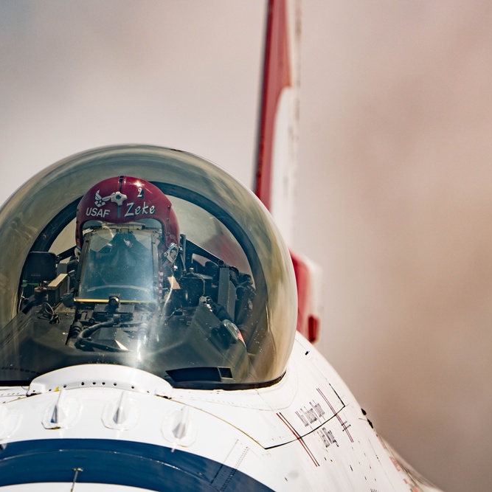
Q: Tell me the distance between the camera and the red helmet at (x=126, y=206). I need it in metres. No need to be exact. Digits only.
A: 2.0
